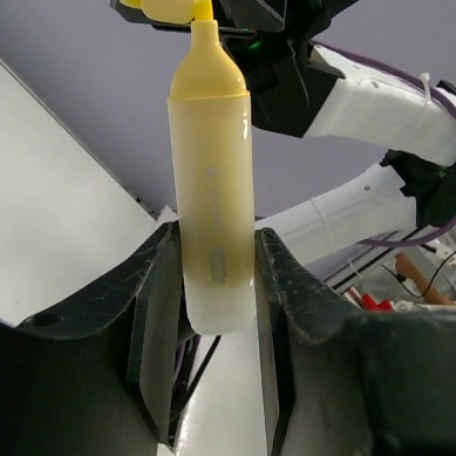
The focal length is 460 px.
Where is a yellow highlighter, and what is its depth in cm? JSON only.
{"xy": [208, 100], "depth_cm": 13.0}
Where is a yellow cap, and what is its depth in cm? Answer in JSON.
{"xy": [203, 7], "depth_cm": 12.6}
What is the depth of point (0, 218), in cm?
46.5
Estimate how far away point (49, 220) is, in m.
0.53
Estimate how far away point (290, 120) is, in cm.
32.7
